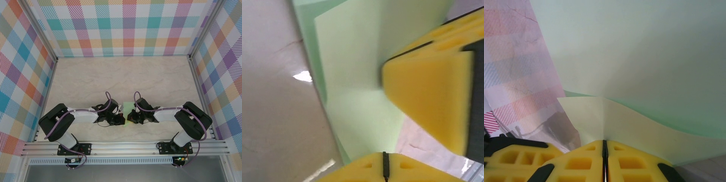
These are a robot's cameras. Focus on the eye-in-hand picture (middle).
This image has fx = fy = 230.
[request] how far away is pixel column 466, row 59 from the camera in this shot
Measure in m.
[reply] 0.062 m
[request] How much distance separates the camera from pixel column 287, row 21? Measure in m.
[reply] 0.067 m
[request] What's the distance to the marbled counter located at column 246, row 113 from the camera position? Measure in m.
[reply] 0.069 m
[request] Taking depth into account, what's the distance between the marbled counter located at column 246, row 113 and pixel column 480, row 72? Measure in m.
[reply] 0.067 m
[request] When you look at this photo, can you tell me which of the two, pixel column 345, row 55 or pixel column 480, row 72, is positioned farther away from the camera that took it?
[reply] pixel column 345, row 55
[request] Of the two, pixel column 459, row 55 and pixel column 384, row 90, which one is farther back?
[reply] pixel column 384, row 90
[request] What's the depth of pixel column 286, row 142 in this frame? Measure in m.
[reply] 0.080 m
